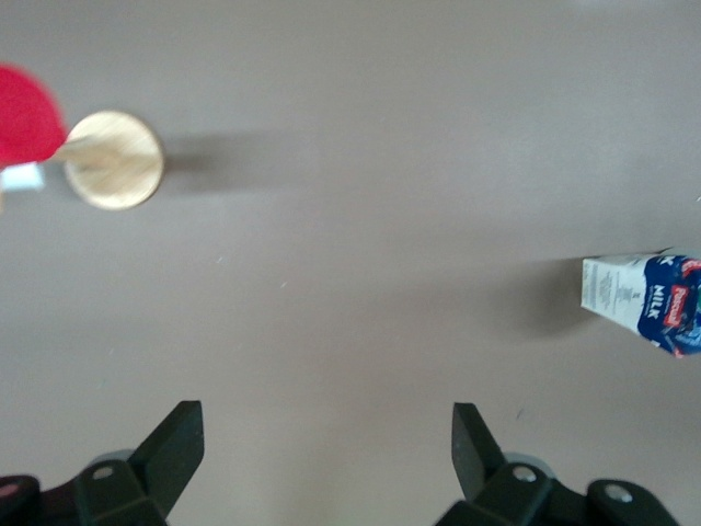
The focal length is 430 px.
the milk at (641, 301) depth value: 50.5 centimeters.
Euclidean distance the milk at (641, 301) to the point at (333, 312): 39.0 centimeters.
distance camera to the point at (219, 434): 63.6 centimeters.
